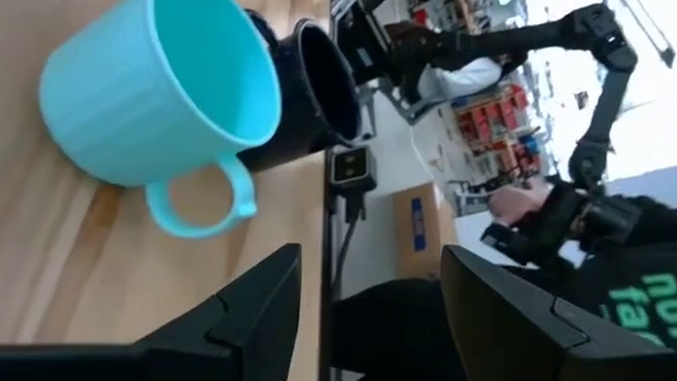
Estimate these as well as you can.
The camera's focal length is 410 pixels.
> Estimate the real-world distance between the surface at (x=76, y=227) and the teal mug @ (x=174, y=88). Use metres.
about 0.099 m
